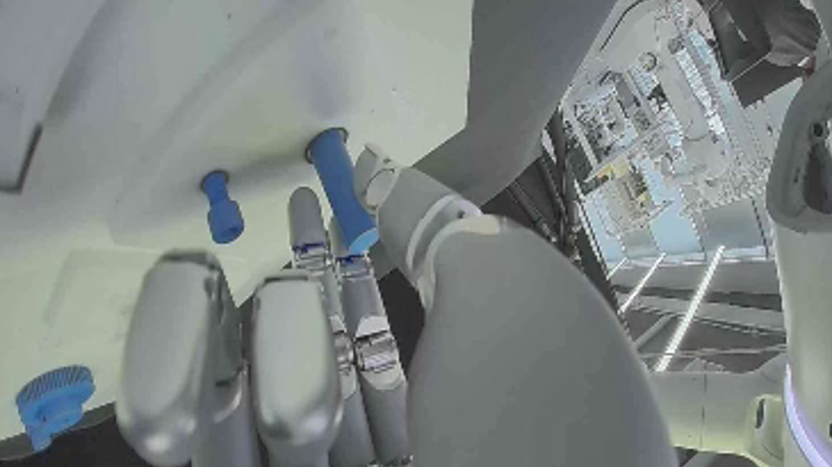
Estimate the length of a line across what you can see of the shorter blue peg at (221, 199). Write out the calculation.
True span ~ 2.4 cm
Edges: (216, 170), (229, 242)
Span in the image = sqrt((229 - 216)**2 + (242 - 170)**2) = 73 px
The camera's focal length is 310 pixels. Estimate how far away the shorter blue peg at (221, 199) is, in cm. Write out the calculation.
Distance = focal length * true span / span in the image = 310 * 2.4 / 73 = 10.2 cm
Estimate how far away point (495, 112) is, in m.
0.25
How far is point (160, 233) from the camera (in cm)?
10.2
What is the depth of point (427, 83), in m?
0.15
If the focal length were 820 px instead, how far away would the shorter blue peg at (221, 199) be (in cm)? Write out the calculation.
Distance = focal length * true span / span in the image = 820 * 2.4 / 73 = 27.0 cm
